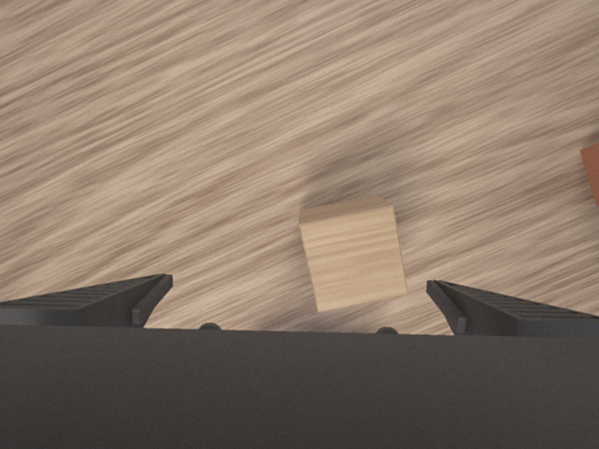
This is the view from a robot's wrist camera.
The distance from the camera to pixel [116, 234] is 26.7 cm.
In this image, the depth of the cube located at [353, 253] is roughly 21.4 cm.
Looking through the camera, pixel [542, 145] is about 25.2 cm away.
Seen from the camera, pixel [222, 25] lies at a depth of 24.1 cm.
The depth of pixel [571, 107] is 24.8 cm.
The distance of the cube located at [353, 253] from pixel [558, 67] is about 17.7 cm.
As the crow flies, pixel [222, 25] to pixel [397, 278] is 18.6 cm.
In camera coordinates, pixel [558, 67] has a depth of 24.3 cm.
